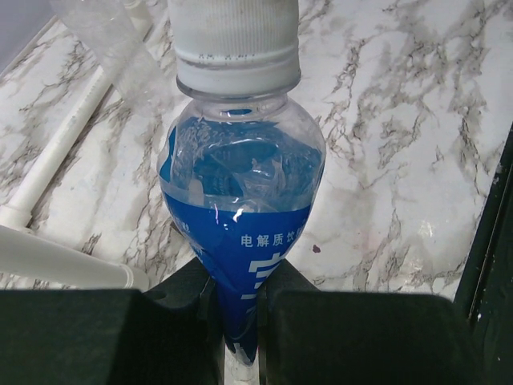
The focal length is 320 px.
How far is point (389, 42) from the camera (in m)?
0.432
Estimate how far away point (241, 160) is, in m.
0.077
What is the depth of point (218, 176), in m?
0.078
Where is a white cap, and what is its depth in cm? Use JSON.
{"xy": [236, 46], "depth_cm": 6.7}
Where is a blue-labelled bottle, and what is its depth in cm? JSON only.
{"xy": [241, 160], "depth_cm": 7.7}
